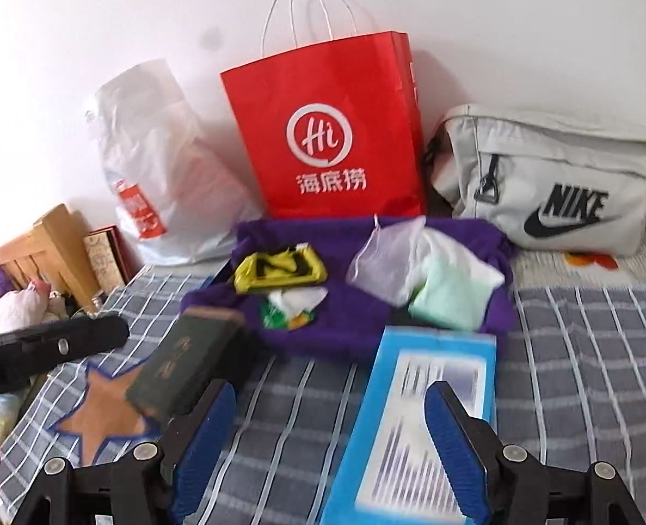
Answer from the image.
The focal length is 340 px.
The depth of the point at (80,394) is 0.337m.
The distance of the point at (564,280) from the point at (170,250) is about 0.555m.
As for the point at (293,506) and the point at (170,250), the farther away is the point at (170,250).
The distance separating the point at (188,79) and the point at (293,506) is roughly 0.640m.
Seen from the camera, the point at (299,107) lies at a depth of 0.386m.
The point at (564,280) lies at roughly 0.321m from the camera.
